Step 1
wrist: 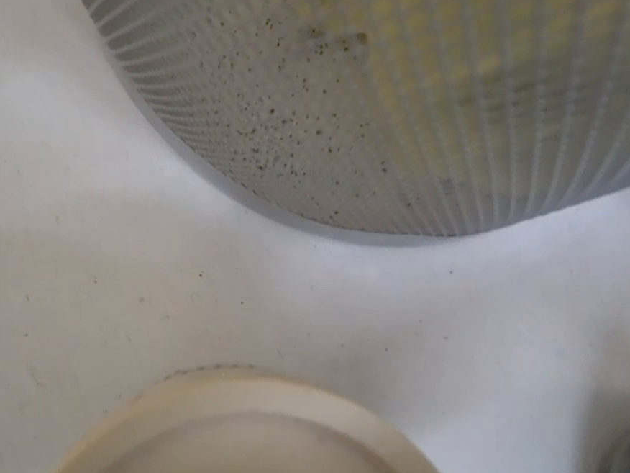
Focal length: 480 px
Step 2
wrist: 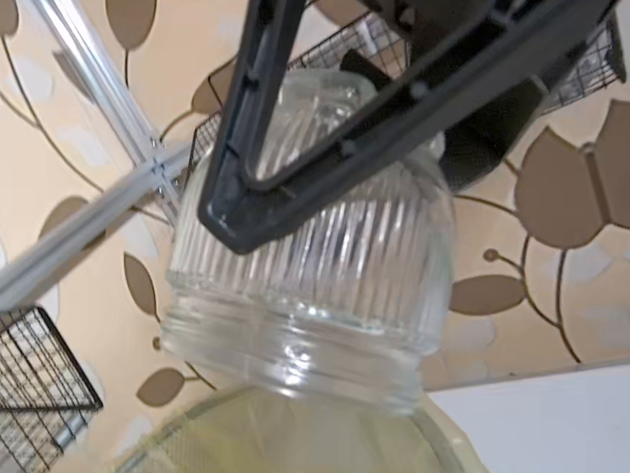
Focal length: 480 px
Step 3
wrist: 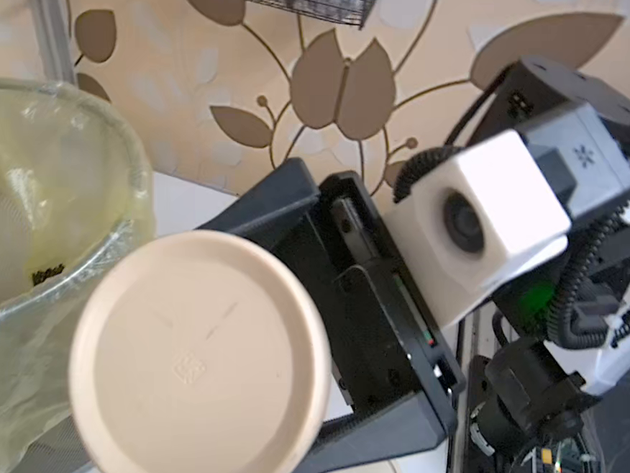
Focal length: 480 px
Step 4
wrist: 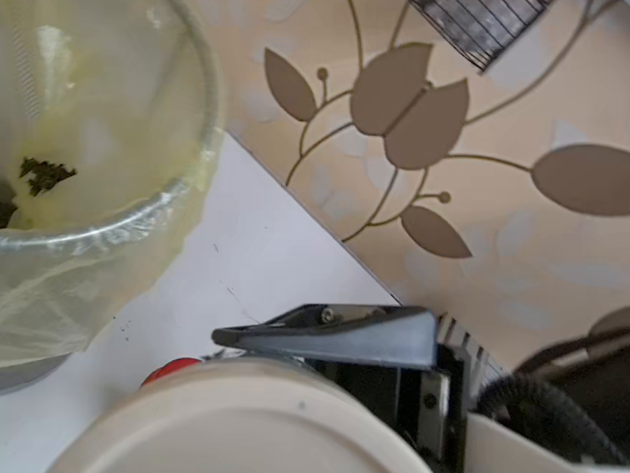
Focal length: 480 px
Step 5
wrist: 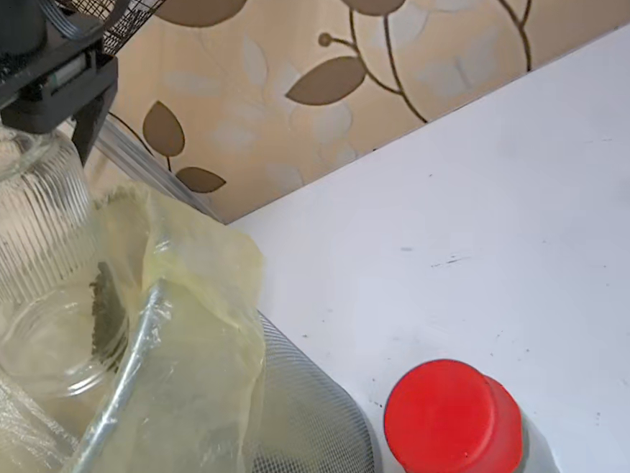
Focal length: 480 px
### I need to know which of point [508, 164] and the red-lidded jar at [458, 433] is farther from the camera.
point [508, 164]

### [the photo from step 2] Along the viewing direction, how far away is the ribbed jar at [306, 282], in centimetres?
12.4 cm

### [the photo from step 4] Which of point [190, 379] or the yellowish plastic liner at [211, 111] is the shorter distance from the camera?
point [190, 379]

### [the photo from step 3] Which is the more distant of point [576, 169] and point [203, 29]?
point [203, 29]

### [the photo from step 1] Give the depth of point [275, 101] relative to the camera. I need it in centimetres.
9.5 cm

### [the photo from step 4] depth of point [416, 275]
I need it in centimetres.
78.3 cm

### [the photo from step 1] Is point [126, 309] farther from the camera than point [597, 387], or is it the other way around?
point [597, 387]

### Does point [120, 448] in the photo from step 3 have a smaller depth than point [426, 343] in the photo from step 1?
yes

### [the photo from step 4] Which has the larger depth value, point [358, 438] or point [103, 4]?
point [103, 4]

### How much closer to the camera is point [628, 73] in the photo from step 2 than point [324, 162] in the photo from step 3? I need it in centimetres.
28.2 cm

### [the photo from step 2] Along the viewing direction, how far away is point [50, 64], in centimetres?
58.5 cm

